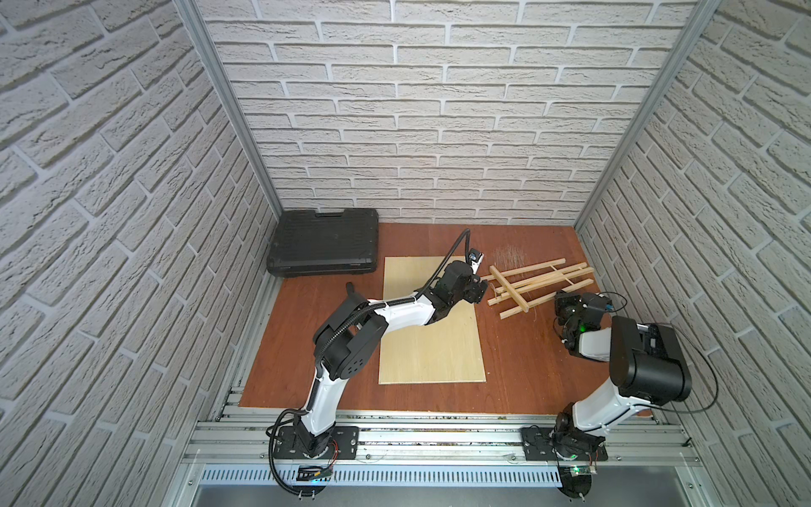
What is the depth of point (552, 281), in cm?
102.8
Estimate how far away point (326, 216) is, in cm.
116.9
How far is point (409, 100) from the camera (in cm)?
89.0
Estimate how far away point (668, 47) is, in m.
0.78
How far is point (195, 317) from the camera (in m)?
0.76
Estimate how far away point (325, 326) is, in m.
0.55
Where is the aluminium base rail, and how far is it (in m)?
(436, 433), 0.786 m
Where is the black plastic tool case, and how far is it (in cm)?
(307, 243), 107.3 cm
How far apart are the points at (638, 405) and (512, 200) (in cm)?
81.3
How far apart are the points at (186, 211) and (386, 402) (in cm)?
68.6
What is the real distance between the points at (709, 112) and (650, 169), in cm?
20.2
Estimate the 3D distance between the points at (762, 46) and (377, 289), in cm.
105.6
